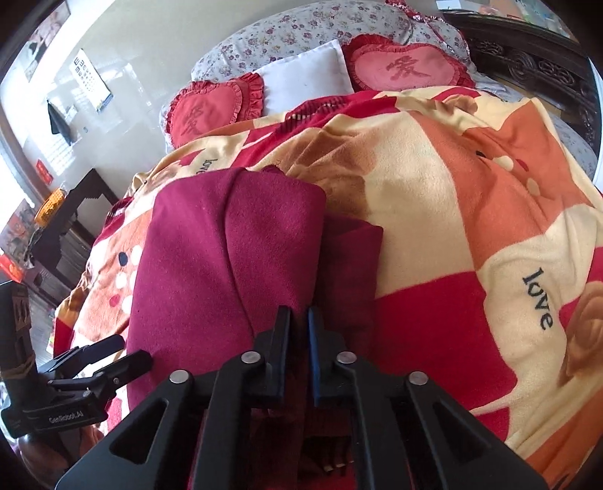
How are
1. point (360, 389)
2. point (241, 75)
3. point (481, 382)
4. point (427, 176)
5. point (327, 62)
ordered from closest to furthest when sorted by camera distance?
1. point (360, 389)
2. point (481, 382)
3. point (427, 176)
4. point (327, 62)
5. point (241, 75)

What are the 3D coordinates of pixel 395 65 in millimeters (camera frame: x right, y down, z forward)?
(286, -577, 494)

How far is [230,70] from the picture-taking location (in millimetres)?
623

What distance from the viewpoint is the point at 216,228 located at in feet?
0.499

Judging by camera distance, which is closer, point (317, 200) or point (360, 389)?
point (360, 389)

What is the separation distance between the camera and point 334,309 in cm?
13.6

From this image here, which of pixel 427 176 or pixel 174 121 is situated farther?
pixel 174 121

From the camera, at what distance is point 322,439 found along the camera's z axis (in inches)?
4.28

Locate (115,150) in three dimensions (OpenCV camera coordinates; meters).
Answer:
(-1.276, -0.704, 1.078)

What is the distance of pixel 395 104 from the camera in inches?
11.20

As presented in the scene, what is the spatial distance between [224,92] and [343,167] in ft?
2.063

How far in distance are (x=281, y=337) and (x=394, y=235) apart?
0.118 m

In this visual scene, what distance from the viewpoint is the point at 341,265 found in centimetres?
14.8

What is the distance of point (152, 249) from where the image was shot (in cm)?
18.1

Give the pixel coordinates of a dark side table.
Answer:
(52, 242)

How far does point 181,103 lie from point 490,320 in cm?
102.2

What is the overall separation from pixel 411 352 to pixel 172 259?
0.187 m

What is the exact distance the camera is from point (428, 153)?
19.5cm
